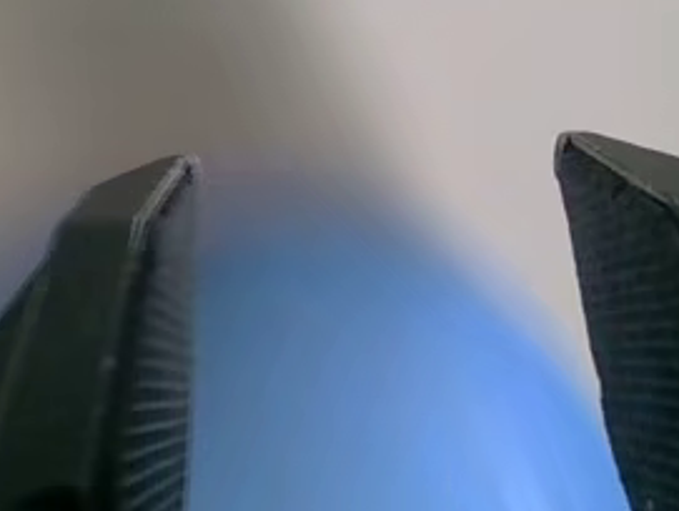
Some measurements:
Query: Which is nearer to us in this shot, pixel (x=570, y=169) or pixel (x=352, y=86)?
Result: Pixel (x=570, y=169), I think.
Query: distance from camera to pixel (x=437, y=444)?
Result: It's about 207 millimeters away.
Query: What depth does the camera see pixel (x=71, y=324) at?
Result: It's about 68 millimeters away.
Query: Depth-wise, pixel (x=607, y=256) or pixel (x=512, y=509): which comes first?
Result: Going with pixel (x=607, y=256).
